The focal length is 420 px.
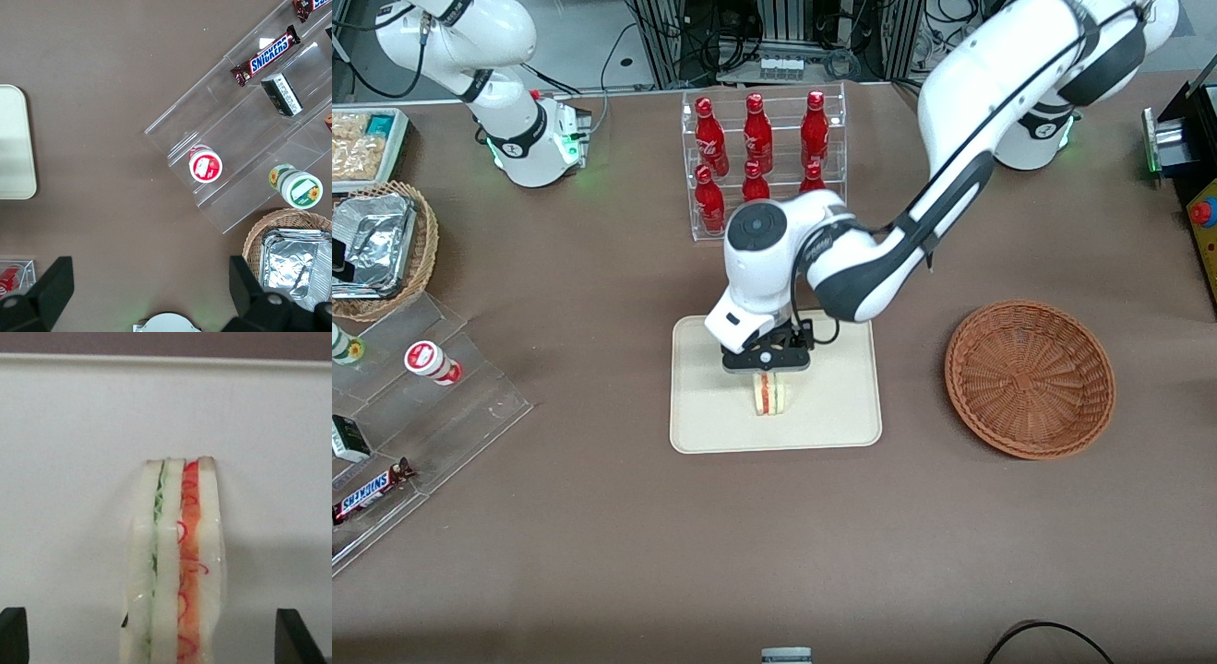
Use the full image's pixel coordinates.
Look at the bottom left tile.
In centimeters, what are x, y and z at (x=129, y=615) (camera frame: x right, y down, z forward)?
(-1.7, 5.6, 20.4)

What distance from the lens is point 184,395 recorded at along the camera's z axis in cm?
27.7

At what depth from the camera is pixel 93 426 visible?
0.923ft

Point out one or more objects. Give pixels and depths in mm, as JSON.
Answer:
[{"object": "tray", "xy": [0, 496], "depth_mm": 288}]

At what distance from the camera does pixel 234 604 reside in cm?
28.8

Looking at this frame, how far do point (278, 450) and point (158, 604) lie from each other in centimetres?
13.7

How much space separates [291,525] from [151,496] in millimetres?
107

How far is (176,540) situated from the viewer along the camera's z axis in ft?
0.671

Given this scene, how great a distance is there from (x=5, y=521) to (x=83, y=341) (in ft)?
0.432

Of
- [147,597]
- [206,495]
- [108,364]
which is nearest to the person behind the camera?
[147,597]

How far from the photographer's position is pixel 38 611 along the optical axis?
29.4 cm

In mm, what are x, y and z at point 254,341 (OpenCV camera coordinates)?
(59, -104, 273)

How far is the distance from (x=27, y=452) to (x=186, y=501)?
125 mm

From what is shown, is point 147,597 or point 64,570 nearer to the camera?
point 147,597

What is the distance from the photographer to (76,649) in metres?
0.295

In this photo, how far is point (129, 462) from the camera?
11.12 inches

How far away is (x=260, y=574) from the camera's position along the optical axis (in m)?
0.285

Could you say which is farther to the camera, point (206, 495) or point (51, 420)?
point (51, 420)
